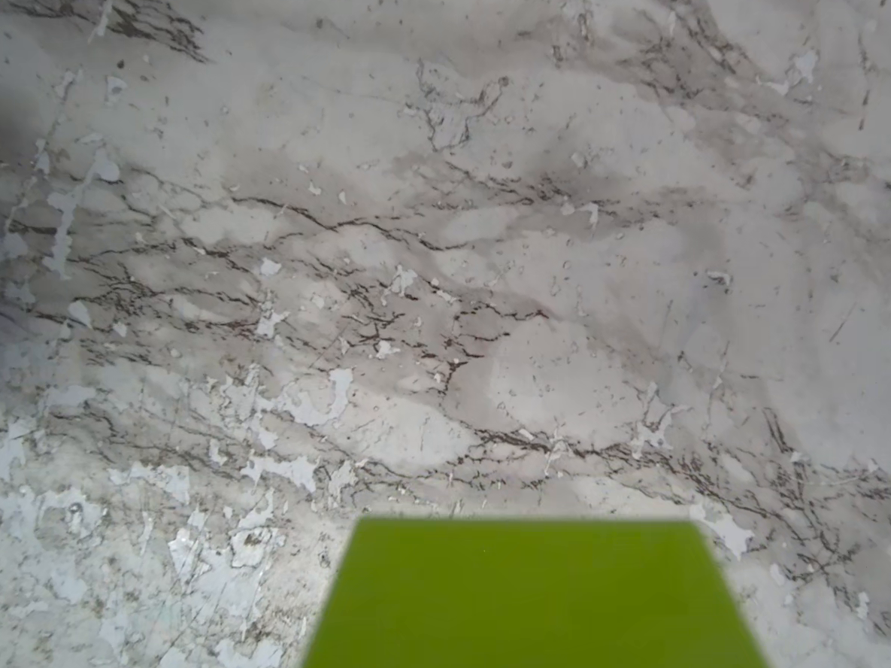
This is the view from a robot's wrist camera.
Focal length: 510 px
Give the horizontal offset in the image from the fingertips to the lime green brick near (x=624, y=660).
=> 12 mm right.
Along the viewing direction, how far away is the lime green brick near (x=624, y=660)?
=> Roughly 50 mm.
